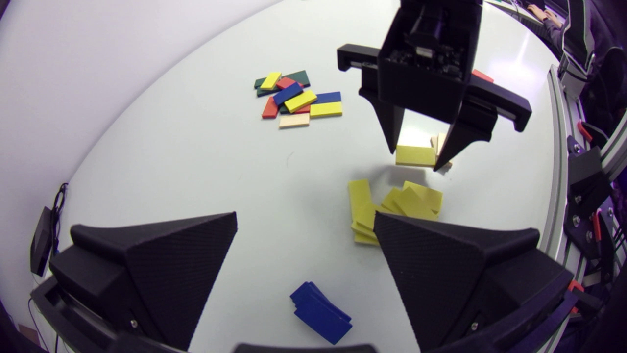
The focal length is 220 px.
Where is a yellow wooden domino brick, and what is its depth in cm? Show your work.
Position in the image: (303, 99)
Opposite edges: (287, 108), (314, 94)
Size in pixels = √((314 - 287)² + (108 - 94)²) = 30 px
Actual size ≈ 4.2 cm
Distance from the camera = focal length × actual size / size in pixels = 220 × 4.2 / 30 = 30.8 cm
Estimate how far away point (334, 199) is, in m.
0.22
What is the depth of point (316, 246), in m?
0.20
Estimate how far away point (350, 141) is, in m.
0.26
